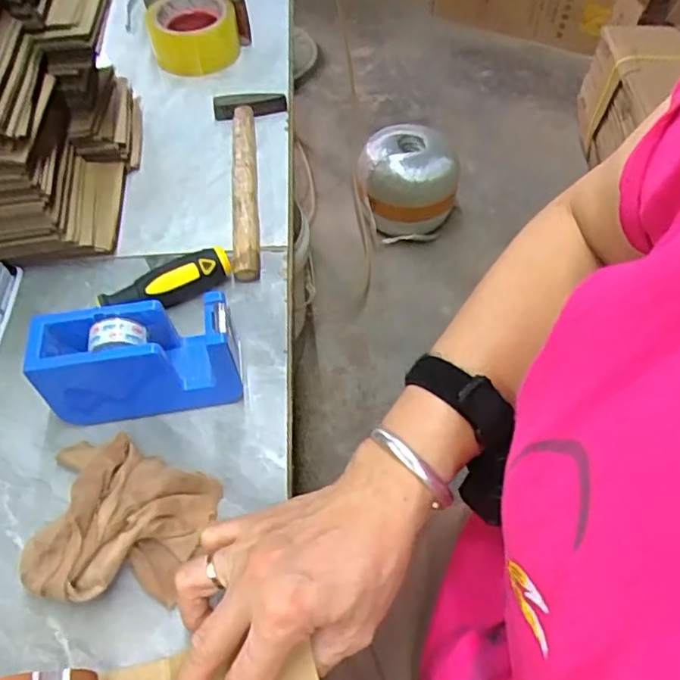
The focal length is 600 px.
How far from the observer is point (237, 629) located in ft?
1.023

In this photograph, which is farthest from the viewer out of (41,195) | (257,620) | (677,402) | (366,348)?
(366,348)

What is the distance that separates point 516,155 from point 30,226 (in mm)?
1478

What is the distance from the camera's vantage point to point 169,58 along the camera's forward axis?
2.206 feet

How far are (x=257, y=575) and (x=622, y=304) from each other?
22.0cm

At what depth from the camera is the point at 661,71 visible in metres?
1.355

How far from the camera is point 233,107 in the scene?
0.614 meters

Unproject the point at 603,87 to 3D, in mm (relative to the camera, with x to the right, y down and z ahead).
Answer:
(641, -614, 1458)

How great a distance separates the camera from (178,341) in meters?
0.432

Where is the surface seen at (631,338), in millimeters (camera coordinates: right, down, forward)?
(93, -1, 191)

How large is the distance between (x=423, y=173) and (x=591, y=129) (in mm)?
523

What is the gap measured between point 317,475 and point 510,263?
32.35 inches

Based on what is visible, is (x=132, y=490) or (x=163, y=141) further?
(x=163, y=141)

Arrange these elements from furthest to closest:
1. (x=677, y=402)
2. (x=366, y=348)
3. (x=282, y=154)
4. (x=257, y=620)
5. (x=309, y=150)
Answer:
(x=309, y=150), (x=366, y=348), (x=282, y=154), (x=257, y=620), (x=677, y=402)

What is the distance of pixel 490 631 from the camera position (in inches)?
13.56

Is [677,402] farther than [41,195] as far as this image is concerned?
No

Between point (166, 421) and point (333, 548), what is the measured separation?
179 millimetres

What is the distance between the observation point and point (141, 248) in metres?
0.529

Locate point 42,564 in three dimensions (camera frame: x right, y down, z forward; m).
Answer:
(-0.176, 0.132, 0.354)

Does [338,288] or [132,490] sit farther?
[338,288]

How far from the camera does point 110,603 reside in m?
0.365

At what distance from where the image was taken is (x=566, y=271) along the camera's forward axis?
1.136 ft
